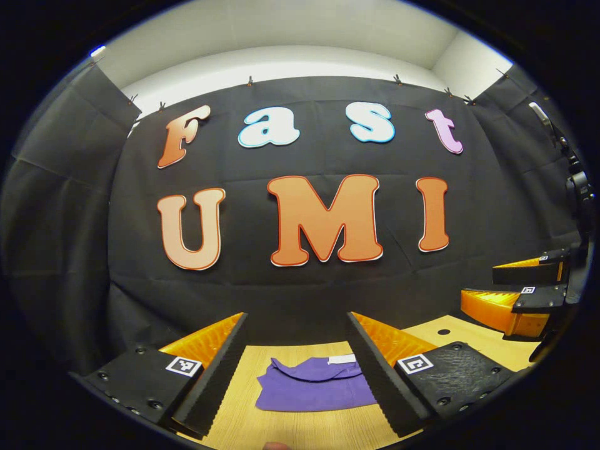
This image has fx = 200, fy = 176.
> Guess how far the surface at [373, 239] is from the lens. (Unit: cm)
62.4
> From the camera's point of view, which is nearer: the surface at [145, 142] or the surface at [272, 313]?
surface at [272, 313]
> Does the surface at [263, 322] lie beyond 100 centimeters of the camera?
No
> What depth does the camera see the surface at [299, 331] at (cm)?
65.1
